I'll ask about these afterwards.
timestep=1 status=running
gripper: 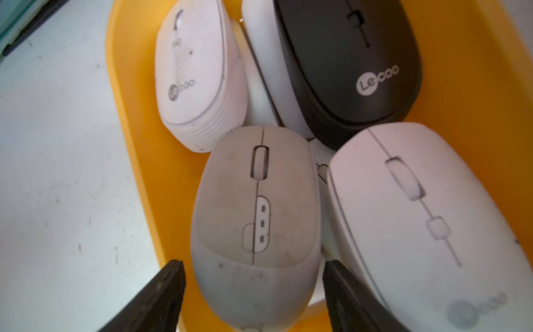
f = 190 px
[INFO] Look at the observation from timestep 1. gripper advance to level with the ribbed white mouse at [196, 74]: 62 millimeters
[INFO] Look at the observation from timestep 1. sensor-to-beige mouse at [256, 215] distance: 86 millimeters
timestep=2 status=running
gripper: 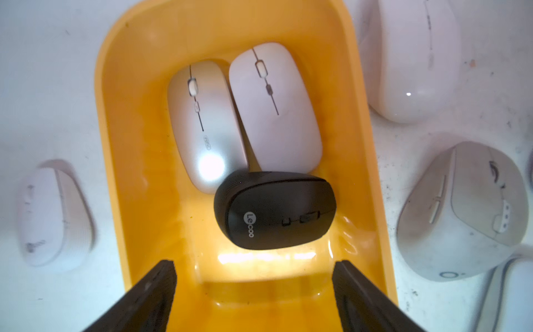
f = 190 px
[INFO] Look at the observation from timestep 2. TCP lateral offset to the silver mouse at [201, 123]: left: 50 millimeters
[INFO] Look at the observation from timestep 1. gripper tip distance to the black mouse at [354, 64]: 109 millimeters
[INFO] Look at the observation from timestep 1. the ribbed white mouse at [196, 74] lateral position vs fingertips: left: 40 millimeters
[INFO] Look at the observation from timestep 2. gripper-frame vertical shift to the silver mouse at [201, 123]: up: 48 millimeters
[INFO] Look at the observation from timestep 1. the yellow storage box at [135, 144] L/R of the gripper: left
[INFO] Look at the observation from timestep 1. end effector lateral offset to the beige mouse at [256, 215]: left: 2 millimeters
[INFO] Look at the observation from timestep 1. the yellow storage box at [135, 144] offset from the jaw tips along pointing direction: 44 millimeters
